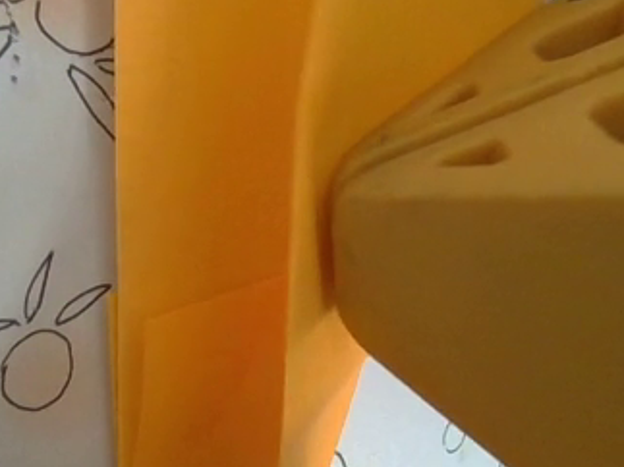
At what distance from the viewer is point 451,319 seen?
62 mm

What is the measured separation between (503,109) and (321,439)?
0.05m

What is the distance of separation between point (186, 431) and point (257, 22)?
0.05m

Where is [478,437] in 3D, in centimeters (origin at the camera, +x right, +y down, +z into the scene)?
(1.4, 1.7, 6.5)

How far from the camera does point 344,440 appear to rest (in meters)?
0.11

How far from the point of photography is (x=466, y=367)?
63mm

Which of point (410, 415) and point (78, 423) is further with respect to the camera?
point (410, 415)

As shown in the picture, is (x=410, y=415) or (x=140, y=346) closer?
(x=140, y=346)

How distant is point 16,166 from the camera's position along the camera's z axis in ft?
0.24

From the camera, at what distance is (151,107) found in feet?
0.26

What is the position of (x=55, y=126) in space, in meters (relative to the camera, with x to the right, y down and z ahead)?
(-0.026, -0.011, 0.075)

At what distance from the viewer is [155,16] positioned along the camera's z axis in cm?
7.9

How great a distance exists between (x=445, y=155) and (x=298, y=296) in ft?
0.07

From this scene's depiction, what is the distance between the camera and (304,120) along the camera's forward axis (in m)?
0.08

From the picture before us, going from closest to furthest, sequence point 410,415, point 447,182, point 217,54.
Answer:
point 447,182, point 217,54, point 410,415

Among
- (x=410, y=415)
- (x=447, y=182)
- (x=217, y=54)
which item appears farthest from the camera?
(x=410, y=415)

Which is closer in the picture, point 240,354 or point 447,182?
point 447,182

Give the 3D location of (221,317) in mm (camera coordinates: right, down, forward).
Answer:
(-10, 9, 85)

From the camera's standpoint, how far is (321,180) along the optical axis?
78 millimetres

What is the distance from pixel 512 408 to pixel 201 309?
37 mm

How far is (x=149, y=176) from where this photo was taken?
0.08 meters

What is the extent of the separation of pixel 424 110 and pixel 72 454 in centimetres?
5.1

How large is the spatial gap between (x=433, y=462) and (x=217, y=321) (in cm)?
6.0
